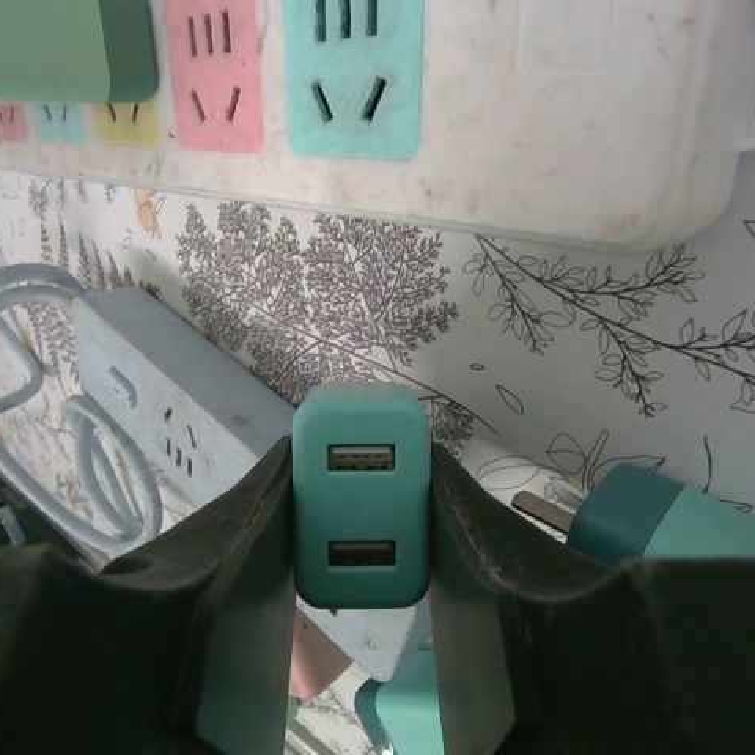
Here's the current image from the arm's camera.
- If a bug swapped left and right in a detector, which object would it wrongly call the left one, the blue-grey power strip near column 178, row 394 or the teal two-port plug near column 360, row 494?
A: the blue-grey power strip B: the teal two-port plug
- B
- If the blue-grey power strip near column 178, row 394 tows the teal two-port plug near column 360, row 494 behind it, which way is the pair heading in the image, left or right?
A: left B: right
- A
